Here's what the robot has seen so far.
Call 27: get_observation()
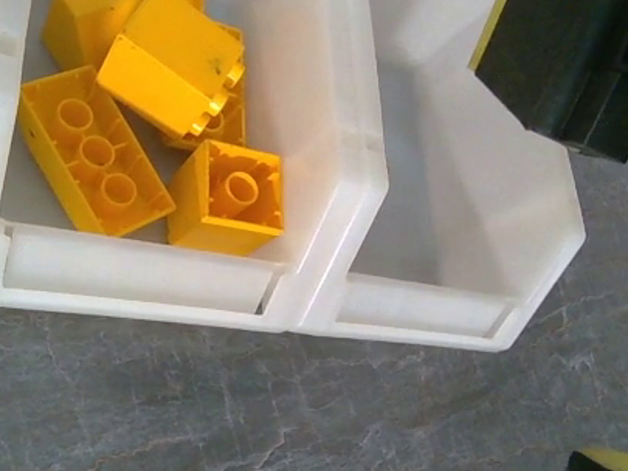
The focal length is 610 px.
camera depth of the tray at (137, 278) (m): 0.19
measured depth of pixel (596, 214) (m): 0.44
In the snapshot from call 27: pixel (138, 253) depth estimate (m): 0.19
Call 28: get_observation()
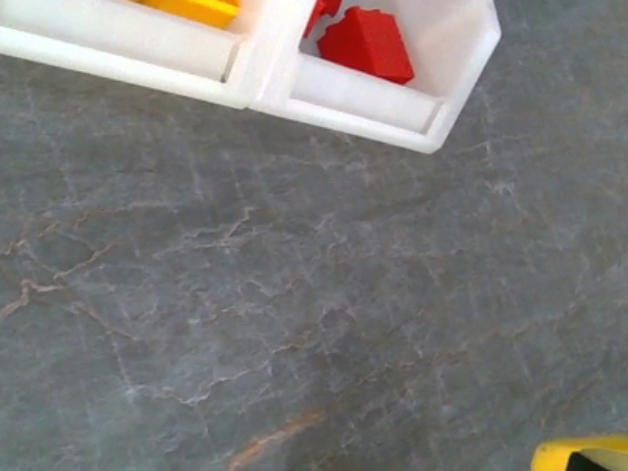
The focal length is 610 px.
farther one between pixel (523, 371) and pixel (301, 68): pixel (523, 371)
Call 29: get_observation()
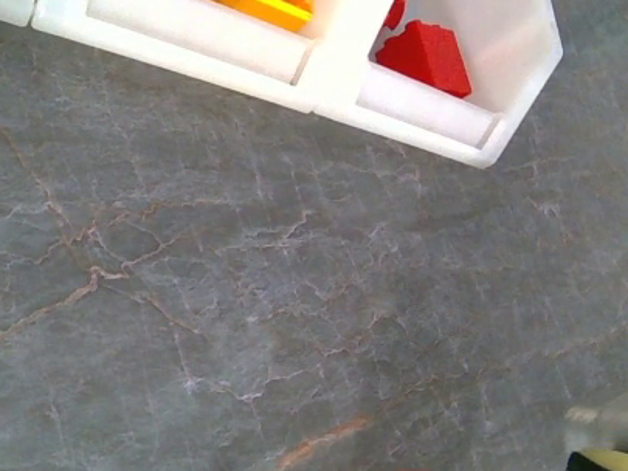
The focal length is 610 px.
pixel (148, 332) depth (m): 0.22
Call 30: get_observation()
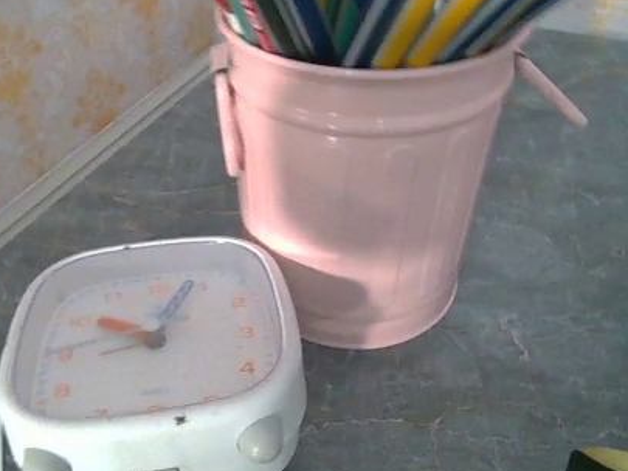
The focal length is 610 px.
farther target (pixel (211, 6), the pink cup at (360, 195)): pixel (211, 6)
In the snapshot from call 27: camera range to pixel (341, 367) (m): 0.28
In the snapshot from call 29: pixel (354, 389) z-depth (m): 0.27
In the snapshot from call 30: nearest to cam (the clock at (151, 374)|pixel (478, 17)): pixel (478, 17)
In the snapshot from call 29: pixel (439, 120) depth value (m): 0.31
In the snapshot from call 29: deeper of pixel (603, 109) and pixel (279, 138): pixel (603, 109)
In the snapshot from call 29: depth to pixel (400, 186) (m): 0.34
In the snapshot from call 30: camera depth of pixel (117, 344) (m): 0.18
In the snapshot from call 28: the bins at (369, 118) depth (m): 0.30
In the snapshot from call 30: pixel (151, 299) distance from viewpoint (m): 0.20
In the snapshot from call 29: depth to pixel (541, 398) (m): 0.35
